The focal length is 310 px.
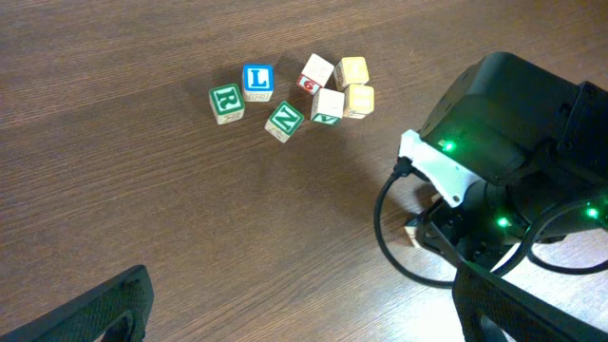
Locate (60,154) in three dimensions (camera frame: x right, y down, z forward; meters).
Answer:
(-0.241, -0.017, 0.301)

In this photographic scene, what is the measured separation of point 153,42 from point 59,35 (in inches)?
3.54

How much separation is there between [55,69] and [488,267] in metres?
0.453

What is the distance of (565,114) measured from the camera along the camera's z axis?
6.53 inches

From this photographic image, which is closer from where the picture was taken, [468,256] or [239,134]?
[468,256]

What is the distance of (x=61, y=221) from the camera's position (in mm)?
292

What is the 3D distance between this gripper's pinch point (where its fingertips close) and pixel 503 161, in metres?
0.157

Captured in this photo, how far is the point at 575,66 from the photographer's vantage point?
51.5 centimetres

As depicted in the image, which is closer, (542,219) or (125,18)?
(542,219)

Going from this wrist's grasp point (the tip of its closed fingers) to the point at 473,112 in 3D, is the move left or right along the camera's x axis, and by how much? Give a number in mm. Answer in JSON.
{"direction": "right", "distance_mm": 97}

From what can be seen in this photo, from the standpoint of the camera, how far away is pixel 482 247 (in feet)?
0.855

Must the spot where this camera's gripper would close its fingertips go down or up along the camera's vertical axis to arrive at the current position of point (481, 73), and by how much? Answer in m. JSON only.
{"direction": "up", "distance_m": 0.089}

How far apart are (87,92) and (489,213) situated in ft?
1.288

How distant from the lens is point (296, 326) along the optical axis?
13.05 inches

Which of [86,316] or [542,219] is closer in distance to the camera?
[86,316]

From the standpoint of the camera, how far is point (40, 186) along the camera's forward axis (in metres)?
0.292

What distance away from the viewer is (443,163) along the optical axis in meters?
0.275

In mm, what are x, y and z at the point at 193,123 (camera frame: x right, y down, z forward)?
(-122, -54, 339)

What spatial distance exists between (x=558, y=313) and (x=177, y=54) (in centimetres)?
38.0

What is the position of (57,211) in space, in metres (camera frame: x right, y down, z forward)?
(-0.237, 0.038, 0.292)

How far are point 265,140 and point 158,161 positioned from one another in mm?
117

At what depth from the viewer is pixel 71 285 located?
286 millimetres

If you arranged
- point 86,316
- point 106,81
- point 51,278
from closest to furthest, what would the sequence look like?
point 86,316, point 51,278, point 106,81

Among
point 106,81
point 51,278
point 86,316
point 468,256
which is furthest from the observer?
point 106,81

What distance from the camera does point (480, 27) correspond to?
1.553ft

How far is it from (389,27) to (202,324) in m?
0.436

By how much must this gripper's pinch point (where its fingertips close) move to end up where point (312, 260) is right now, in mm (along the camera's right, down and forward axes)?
(9, 66, 252)
